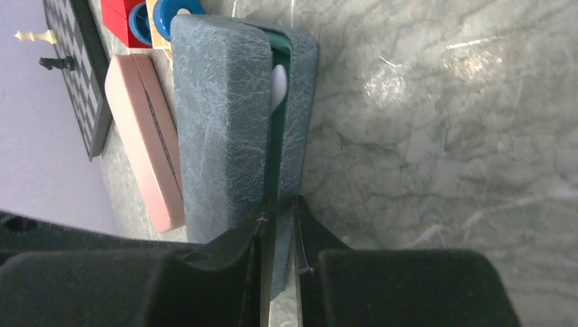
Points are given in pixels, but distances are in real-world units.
- spatial distance the spot at pixel <69, 46> to the spot at pixel <252, 22>: 48.2 cm.
- spatial distance the spot at pixel <56, 138> to the spot at pixel <536, 266>: 82.3 cm.
- spatial distance the spot at pixel <461, 16> to the spot at pixel <356, 248>: 9.8 cm.
